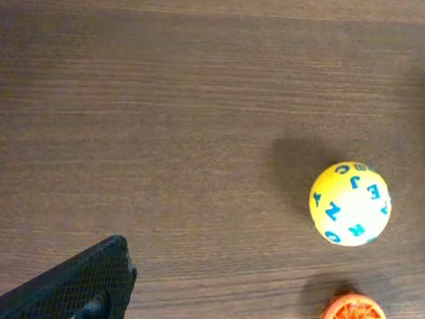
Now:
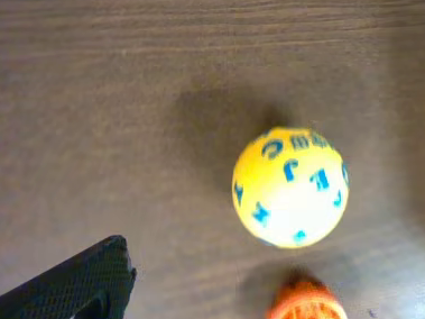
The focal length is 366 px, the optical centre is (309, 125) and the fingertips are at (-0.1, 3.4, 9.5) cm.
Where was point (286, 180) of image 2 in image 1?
[351, 187]
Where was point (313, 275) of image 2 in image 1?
[359, 288]
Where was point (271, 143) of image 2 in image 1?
[341, 166]
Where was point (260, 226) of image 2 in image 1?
[331, 220]
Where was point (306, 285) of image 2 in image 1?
[354, 293]
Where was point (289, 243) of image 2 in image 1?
[350, 237]
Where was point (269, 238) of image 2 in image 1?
[336, 230]
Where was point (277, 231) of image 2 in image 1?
[343, 224]
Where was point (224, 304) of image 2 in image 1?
[290, 303]
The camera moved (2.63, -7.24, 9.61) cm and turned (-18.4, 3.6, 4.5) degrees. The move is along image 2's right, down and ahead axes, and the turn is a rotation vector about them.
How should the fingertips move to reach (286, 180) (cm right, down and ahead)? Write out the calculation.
In image 1: (351, 187)
Lens distortion: small
With the camera's turn undone = (351, 187) rotated by (18.4, -3.6, -4.5) degrees = (328, 66)
Shift in y = 66 - 180 = -114 px
Pixels from centre = 66 - 125 = -59 px
Depth = (focal length * move down - pixels from centre * move ahead) / shift = (366 * (-7.24) - (-59) * 9.61) / (-114) = (-2649.84 - (-566.99)) / (-114) = -2082.85 / (-114) = 18.3 cm
Right of the camera = (x - centre x) * depth / focal length = (286 - 309) * 18.3 / 366 = -1.2 cm
Down from the camera = (y - centre y) * depth / focal length = (180 - 125) * 18.3 / 366 = 2.8 cm
From the fingertips = (right, down, depth) - fingertips = (-1.2, 2.8, 18.3) - (-0.1, 3.4, 9.5) = (-1.1, -0.6, 8.8) cm
Between the fingers? no
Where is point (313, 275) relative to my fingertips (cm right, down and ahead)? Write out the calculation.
In image 1: (359, 288)
Lens distortion: small
With the camera's turn undone = (359, 288) rotated by (18.4, -3.6, -4.5) degrees = (340, 157)
Shift in y = 157 - 275 = -118 px
Pixels from centre = 157 - 125 = 32 px
Depth = (focal length * move down - pixels from centre * move ahead) / shift = (366 * (-7.24) - 32 * 9.61) / (-118) = (-2649.84 - 307.52) / (-118) = -2957.36 / (-118) = 25.1 cm
Right of the camera = (x - centre x) * depth / focal length = (313 - 309) * 25.1 / 366 = 0.3 cm
Down from the camera = (y - centre y) * depth / focal length = (275 - 125) * 25.1 / 366 = 10.3 cm
From the fingertips = (right, down, depth) - fingertips = (0.3, 10.3, 25.1) - (-0.1, 3.4, 9.5) = (0.4, 6.9, 15.6) cm
Between the fingers? no
